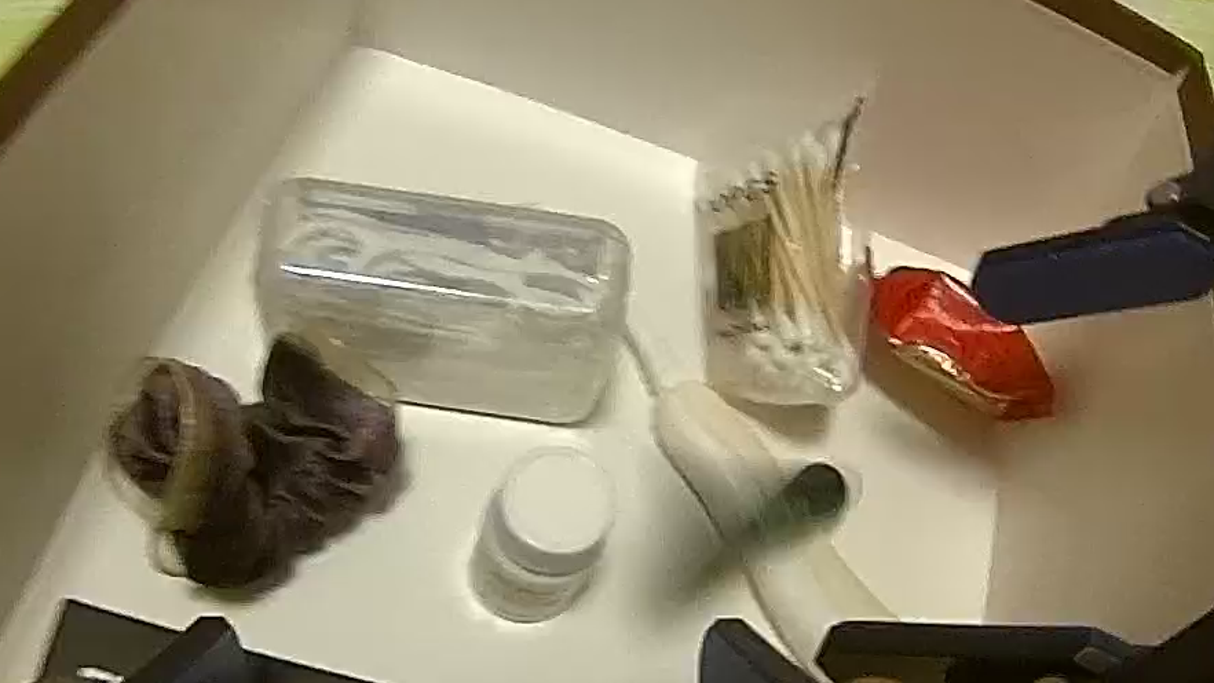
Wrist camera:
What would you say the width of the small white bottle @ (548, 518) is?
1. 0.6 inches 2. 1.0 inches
2
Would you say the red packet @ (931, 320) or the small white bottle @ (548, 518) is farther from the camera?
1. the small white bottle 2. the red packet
2
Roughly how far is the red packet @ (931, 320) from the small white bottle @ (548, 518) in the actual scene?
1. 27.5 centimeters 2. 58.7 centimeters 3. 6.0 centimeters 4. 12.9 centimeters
4
